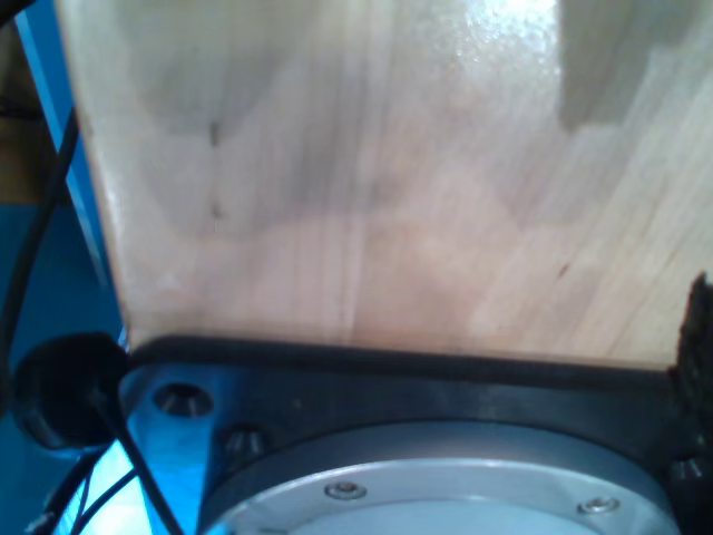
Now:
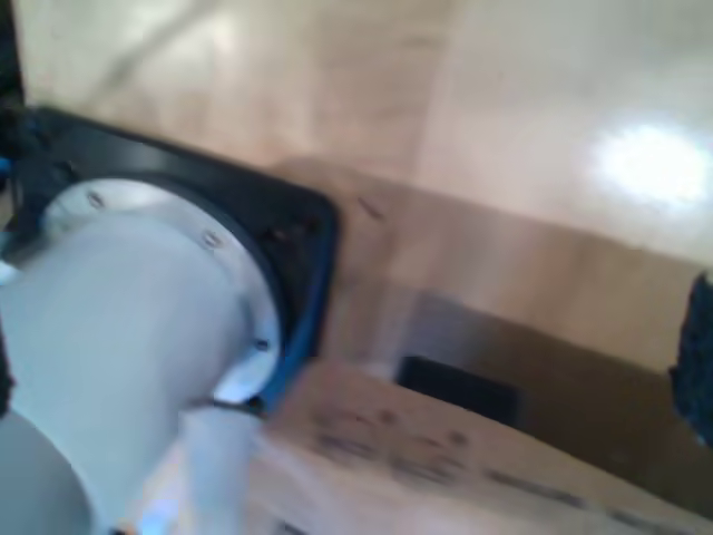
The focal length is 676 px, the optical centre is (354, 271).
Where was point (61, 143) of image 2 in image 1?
[234, 399]
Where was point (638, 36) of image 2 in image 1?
out of view
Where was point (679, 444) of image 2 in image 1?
out of view
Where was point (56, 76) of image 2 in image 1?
[215, 287]
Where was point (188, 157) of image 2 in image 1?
[541, 380]
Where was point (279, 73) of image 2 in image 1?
out of view
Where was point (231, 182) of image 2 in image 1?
[633, 404]
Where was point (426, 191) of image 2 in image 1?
out of view
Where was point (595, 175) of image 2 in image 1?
out of view
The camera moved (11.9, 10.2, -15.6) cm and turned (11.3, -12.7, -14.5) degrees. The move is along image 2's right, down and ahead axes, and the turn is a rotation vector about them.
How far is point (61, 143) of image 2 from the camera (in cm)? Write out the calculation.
Same point in image 1: (234, 399)
Lens distortion: small
With the camera's turn undone = (234, 399) rotated by (-11.3, 12.7, 14.5) degrees = (335, 522)
Parallax in y = 522 - 143 = 379 px
Pixels from centre = 522 - 271 = 251 px
Depth = (focal length * move down - pixels from centre * move ahead) / parallax = (676 * 10.2 - 251 * (-15.6)) / 379 = (6895.2 - (-3915.6)) / 379 = 10810.8 / 379 = 28.5 cm
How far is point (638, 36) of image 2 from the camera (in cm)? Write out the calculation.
Same point in image 1: out of view, so can't triangulate
Depth by eye: about 19.9 cm
